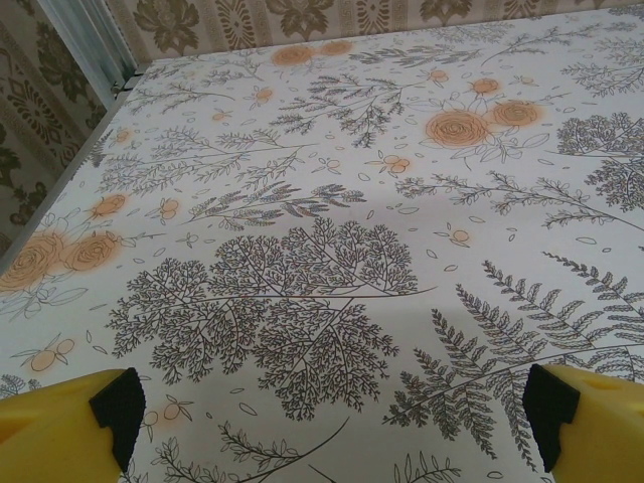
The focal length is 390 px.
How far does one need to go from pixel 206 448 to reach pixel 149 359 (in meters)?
0.053

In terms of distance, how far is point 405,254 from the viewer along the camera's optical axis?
0.657ft

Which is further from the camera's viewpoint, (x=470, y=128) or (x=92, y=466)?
(x=470, y=128)

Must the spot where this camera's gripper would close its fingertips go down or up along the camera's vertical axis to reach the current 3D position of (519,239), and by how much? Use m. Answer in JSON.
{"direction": "up", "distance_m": 0.035}

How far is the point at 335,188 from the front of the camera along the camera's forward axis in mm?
238

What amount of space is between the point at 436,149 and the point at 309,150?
0.273 ft

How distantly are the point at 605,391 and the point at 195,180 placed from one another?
0.245 m

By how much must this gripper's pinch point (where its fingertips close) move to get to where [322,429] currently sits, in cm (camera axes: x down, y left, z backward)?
(3.9, 0.3, -5.9)

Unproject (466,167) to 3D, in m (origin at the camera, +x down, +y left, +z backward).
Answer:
(-0.045, -0.084, -0.234)

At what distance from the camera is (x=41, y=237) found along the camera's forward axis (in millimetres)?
247

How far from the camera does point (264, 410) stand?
160 mm

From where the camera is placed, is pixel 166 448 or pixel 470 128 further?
pixel 470 128

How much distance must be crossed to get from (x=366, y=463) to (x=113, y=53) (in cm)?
46.6

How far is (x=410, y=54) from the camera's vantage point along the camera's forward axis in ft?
1.086

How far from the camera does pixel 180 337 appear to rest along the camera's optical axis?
187 millimetres

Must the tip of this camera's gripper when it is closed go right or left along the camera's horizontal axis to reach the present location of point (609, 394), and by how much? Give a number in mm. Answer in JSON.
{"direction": "right", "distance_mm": 52}

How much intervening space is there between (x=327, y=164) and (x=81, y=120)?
0.306 meters

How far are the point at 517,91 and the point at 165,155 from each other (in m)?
0.258

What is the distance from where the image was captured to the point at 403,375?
16.1 centimetres

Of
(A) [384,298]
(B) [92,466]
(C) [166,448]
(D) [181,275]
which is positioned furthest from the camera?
(D) [181,275]

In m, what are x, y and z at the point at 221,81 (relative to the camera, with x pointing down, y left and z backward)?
(-0.143, 0.092, -0.347)

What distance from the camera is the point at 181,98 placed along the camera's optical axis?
0.338m

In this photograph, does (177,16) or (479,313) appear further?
(177,16)

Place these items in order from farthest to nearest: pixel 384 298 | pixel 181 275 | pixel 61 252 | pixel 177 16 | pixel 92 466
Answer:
pixel 177 16, pixel 61 252, pixel 181 275, pixel 384 298, pixel 92 466

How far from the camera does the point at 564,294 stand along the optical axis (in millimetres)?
174

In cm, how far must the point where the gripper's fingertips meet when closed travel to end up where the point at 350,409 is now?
7.1

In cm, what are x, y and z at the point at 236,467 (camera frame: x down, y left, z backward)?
(8.6, 3.4, -14.8)
